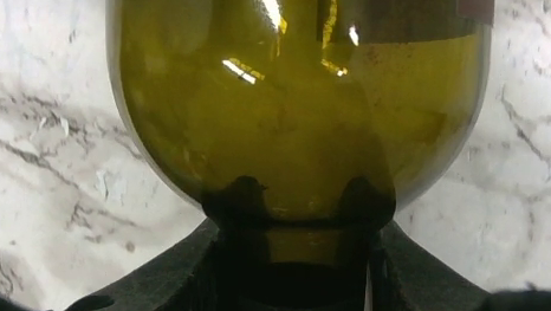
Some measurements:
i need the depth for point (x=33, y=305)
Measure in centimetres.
Roughly 23.2 centimetres.

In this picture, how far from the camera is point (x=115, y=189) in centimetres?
Roughly 20.9 centimetres from the viewpoint.

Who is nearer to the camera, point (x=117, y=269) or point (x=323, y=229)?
Point (x=323, y=229), it seems.

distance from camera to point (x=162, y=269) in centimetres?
About 9.4 centimetres.

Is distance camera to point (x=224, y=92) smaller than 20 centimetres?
Yes

